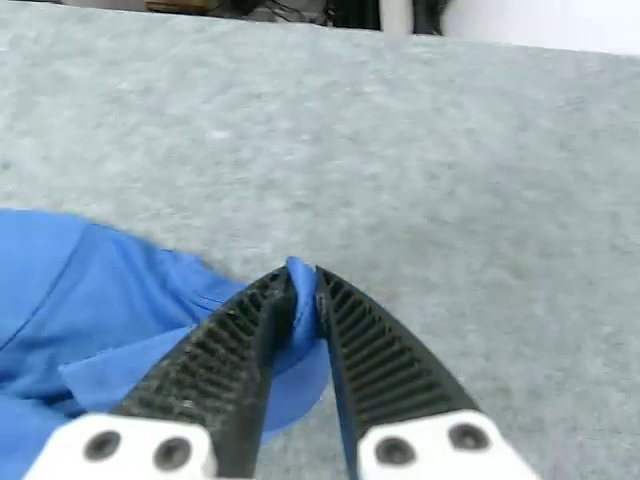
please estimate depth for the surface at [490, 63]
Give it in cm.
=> around 40.8 cm
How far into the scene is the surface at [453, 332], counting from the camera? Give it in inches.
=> around 13.2 in
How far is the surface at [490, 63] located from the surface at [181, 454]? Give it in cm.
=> around 42.1 cm
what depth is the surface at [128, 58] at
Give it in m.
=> around 0.373 m
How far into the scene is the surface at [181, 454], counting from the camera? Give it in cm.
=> around 7.7 cm
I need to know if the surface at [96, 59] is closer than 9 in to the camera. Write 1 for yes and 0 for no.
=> 0
